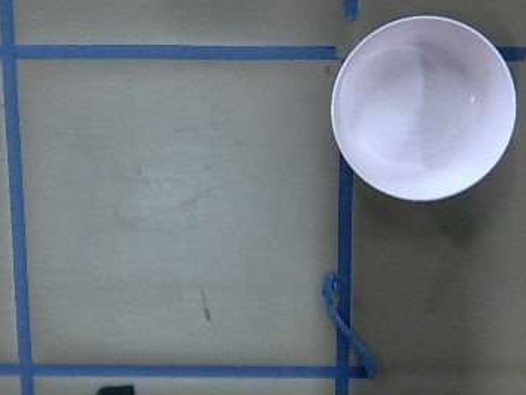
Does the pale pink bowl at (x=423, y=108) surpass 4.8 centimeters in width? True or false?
true

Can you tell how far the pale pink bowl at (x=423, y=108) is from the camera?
about 487 millimeters

